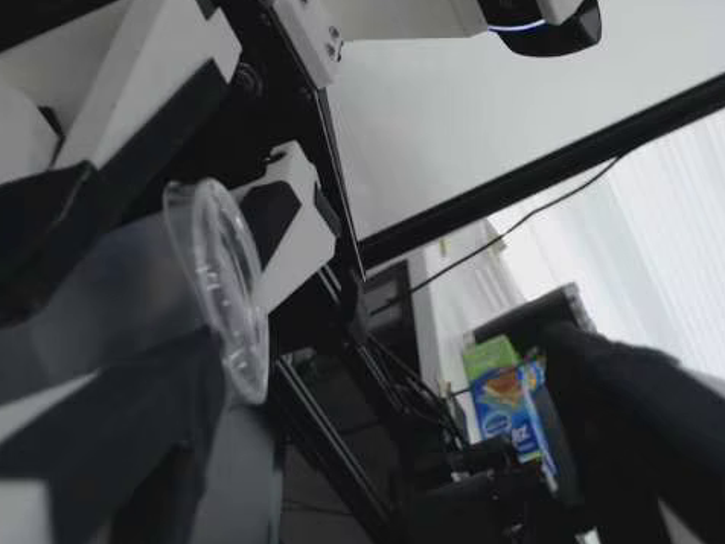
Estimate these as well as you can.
From where the camera sits, does the spot at x=520, y=133 lie nearer than the spot at x=244, y=515? True or false?
=> false
